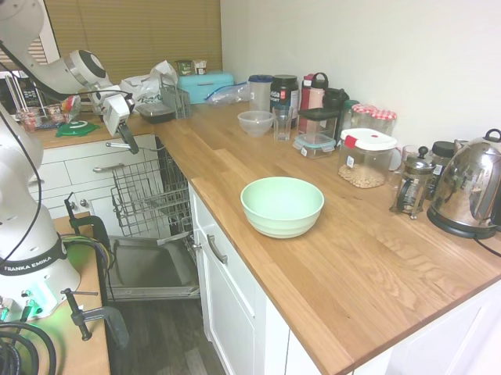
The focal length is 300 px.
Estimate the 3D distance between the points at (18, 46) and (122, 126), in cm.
33.2
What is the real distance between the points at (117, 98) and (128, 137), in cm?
12.8
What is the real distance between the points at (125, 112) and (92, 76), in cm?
13.1
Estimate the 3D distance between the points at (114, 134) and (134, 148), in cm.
11.9
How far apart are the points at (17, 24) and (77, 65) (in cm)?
21.1
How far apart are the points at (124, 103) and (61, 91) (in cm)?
17.0
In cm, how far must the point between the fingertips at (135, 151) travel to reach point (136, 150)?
1.0
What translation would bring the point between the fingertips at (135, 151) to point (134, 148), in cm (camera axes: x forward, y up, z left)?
-1.1, 0.9, 0.1
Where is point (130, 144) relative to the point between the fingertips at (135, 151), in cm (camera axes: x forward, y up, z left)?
-1.8, 2.1, 1.1
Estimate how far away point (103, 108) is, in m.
0.984
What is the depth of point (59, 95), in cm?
89.3
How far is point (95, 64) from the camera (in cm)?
89.3
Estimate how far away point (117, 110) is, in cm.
92.3
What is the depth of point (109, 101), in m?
0.921
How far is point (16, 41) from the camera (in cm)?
70.8
